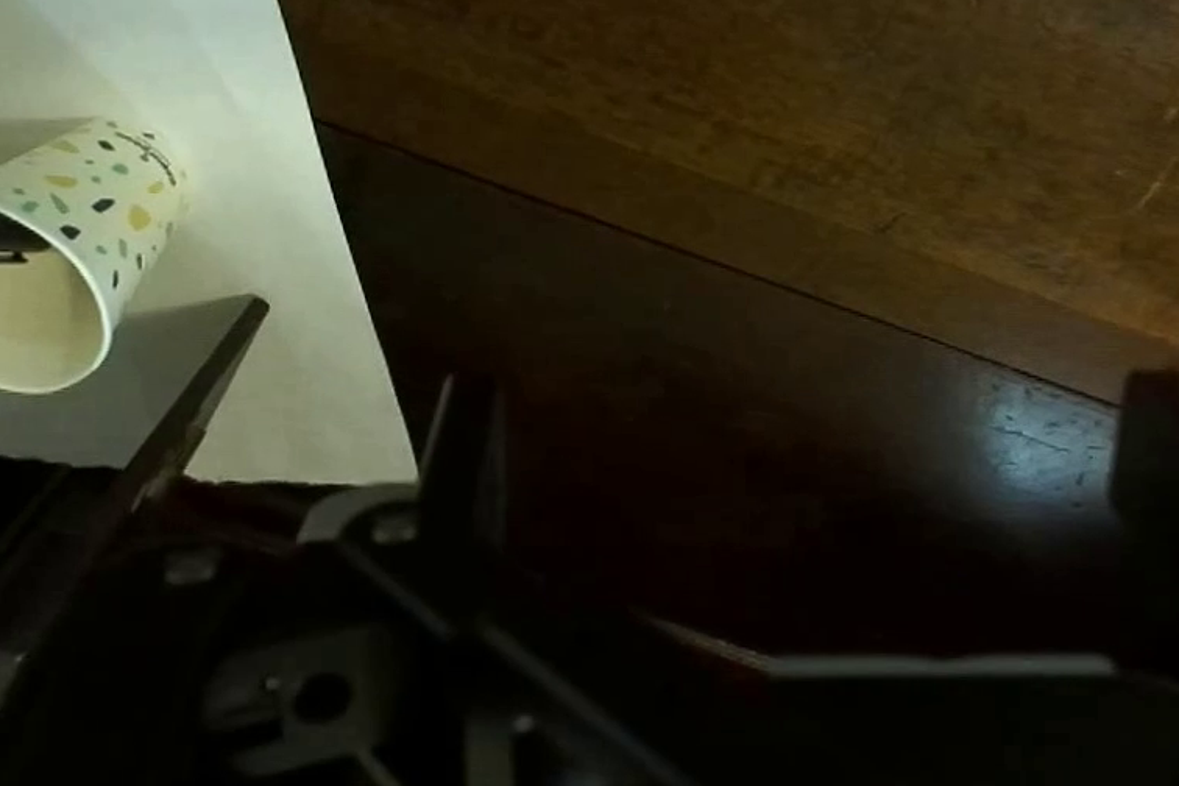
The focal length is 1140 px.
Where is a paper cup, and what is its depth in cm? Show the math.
Position in the image: (16, 318)
Edge pixels: (6, 164), (96, 367)
Size in pixels = √((96 − 6)² + (367 − 164)²) = 222 px
Physical size ≈ 8.6 cm
Distance from the camera = focal length × physical size ÷ size in pixels = 1140 × 8.6 ÷ 222 = 44.2 cm
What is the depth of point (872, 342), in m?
0.540
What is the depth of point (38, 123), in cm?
52.7
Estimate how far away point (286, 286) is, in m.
0.552
